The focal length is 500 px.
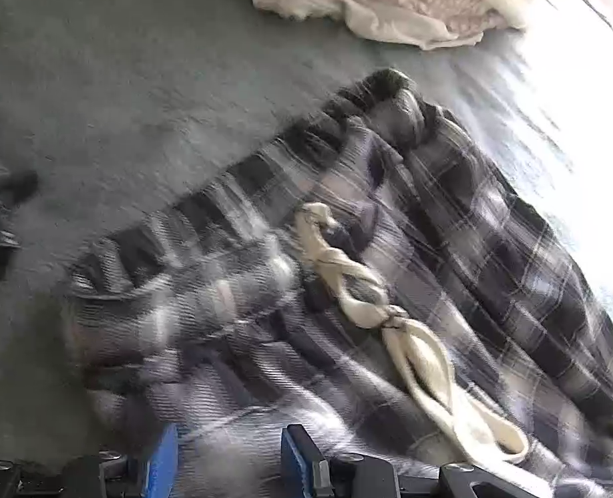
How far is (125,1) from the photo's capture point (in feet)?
1.031

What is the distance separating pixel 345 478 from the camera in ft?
0.327

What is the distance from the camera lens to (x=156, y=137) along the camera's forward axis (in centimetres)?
27.3

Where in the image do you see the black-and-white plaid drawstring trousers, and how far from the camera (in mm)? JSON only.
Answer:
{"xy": [461, 252], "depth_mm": 309}

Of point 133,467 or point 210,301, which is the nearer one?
point 133,467

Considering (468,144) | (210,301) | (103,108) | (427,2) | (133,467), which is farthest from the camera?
(427,2)

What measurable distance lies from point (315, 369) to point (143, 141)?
6.07 inches

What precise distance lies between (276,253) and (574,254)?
308 millimetres

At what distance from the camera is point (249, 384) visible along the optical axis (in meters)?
0.205

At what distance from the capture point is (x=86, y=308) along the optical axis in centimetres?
18.4

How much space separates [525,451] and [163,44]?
33.5 centimetres

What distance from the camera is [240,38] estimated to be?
34.6 centimetres

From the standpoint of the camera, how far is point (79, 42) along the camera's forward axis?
11.03 inches

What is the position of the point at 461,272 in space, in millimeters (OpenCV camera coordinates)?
(96, 12, 304)

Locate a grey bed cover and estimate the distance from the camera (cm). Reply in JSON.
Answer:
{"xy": [107, 52], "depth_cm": 28.7}

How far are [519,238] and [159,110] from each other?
0.253m

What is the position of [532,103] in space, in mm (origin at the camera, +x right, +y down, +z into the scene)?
(255, -168, 513)

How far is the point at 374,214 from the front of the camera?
0.287 meters

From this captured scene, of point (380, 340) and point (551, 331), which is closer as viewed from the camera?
point (380, 340)
